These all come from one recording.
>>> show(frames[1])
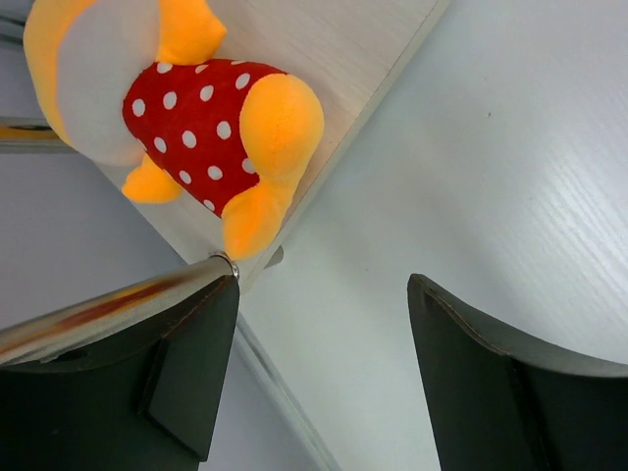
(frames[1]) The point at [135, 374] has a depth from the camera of three inches.
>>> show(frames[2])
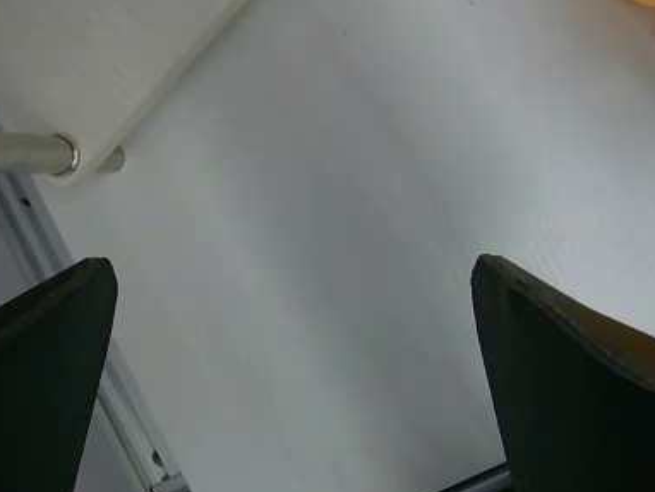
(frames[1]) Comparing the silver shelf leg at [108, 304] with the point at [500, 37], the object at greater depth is the point at [500, 37].
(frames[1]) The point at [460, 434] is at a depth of four inches.
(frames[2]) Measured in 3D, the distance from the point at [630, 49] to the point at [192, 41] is eleven inches.
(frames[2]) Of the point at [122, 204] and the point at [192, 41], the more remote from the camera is the point at [122, 204].
